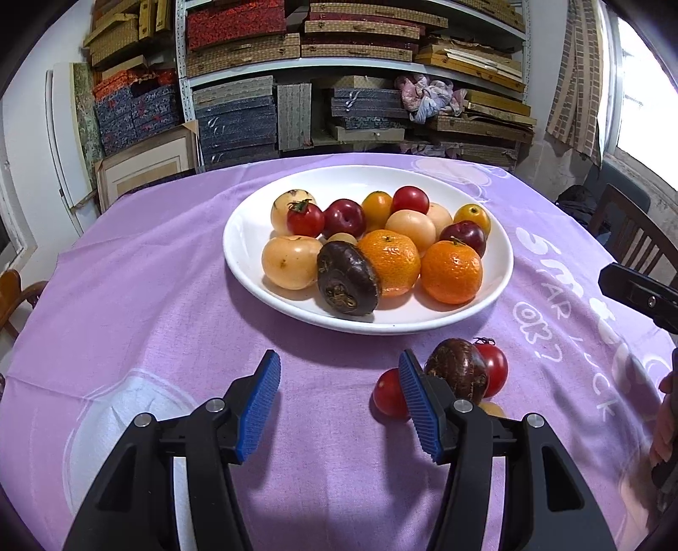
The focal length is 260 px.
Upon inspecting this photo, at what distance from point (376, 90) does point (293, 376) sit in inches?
52.25

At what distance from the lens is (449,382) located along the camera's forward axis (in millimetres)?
111

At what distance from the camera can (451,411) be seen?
0.07 meters

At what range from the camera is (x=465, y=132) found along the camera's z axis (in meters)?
1.04

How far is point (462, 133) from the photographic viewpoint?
1.10m

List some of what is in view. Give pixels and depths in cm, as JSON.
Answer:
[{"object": "full plate", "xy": [500, 271], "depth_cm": 17.2}]

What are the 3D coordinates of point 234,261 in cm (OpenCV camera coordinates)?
(-7.2, -1.9, 16.8)

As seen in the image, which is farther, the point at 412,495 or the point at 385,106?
the point at 385,106

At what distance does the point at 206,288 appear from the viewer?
0.20 meters

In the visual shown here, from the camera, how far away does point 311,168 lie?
39.7 centimetres

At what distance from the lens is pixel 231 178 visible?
0.40m

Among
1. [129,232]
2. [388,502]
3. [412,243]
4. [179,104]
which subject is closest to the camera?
[388,502]

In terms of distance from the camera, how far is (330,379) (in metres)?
0.15

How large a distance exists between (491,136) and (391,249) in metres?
1.44

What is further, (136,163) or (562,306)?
(136,163)

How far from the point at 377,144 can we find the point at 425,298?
1.22 m

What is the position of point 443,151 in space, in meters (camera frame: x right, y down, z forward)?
(0.538, -0.712, 1.150)

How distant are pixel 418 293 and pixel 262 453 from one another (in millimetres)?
148
